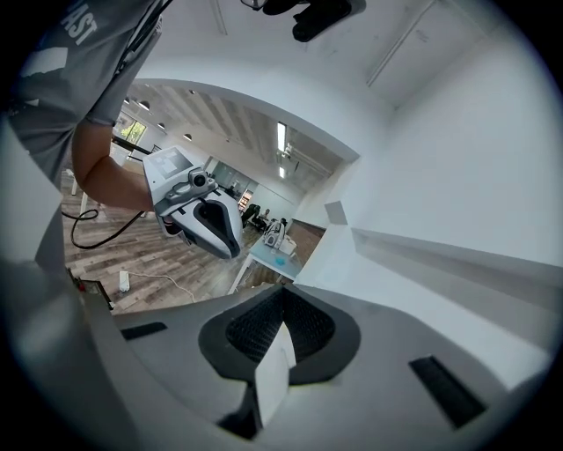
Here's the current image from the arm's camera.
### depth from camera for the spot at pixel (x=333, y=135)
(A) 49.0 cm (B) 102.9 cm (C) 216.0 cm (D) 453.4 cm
B

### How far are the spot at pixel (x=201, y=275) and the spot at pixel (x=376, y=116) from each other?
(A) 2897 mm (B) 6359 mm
A

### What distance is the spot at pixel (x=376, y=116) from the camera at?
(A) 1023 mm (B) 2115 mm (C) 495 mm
A

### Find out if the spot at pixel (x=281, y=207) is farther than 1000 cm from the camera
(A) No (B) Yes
A

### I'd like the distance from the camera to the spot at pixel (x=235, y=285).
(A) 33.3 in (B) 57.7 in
B

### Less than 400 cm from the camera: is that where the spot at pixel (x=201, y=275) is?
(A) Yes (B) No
A

